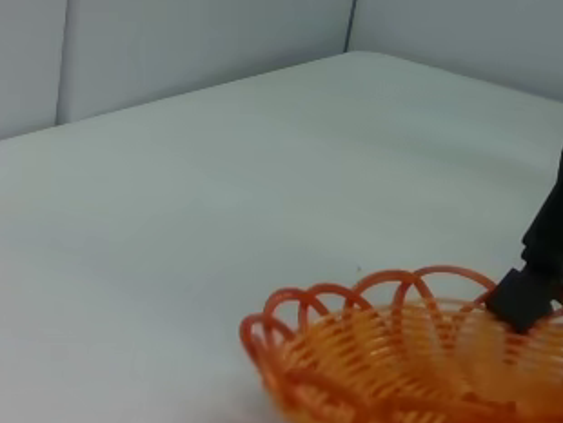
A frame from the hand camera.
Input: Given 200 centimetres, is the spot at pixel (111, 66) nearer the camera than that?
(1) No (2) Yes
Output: 2
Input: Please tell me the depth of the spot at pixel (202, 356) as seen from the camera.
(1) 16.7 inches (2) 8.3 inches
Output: 1
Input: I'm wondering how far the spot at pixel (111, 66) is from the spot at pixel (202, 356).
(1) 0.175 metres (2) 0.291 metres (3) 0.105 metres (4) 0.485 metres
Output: 2
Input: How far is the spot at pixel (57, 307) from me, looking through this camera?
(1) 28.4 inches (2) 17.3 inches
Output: 2
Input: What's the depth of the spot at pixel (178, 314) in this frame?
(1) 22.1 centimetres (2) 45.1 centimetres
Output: 2
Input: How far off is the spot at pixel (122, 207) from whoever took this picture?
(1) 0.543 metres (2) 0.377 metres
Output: 1
